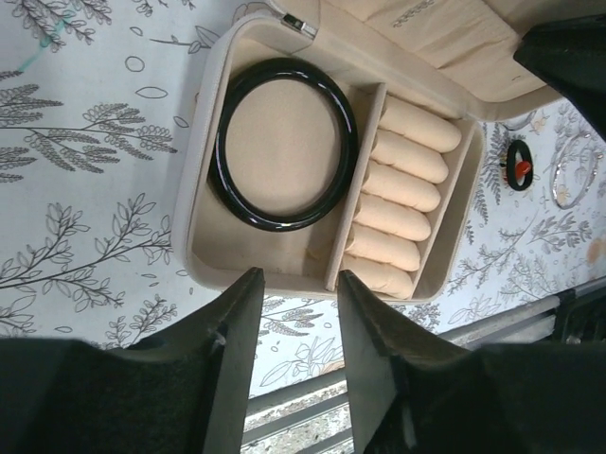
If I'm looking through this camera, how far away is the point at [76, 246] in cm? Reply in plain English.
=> It's about 14.1 centimetres away.
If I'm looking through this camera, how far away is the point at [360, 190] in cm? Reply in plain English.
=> It's about 17.5 centimetres away.
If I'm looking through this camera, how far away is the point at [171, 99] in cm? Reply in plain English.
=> It's about 14.7 centimetres away.
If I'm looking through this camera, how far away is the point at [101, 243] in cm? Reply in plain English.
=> It's about 14.6 centimetres away.
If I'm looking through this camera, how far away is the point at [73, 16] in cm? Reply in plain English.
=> It's about 12.6 centimetres away.
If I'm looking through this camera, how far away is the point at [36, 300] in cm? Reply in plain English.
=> It's about 13.9 centimetres away.
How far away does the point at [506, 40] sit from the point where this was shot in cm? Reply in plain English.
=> Depth: 15.3 centimetres.
